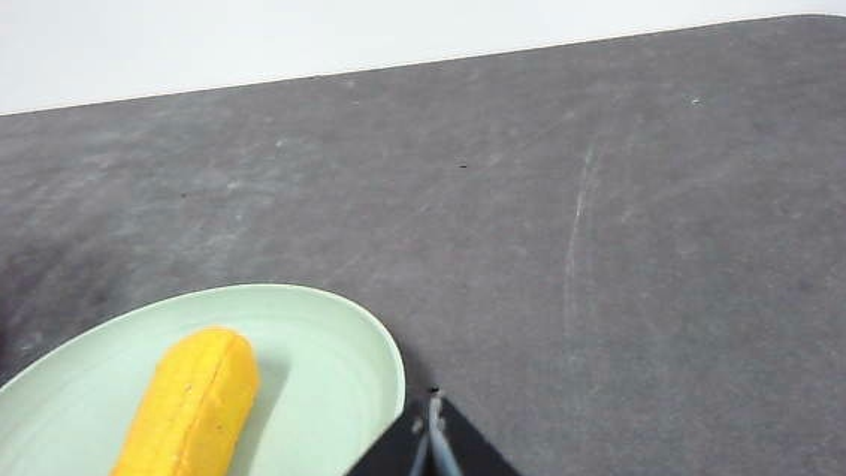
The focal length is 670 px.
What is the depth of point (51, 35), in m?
0.771
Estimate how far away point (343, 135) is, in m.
0.609
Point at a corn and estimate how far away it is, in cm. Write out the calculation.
Location: (181, 439)
Opposite edges: (129, 428), (227, 468)
Size in the image = √((227 − 129)² + (468 − 428)²) = 106 px
Real size ≈ 4.1 cm
Depth = focal length × real size / size in the image = 670 × 4.1 / 106 = 25.9 cm
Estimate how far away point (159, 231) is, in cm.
49.8
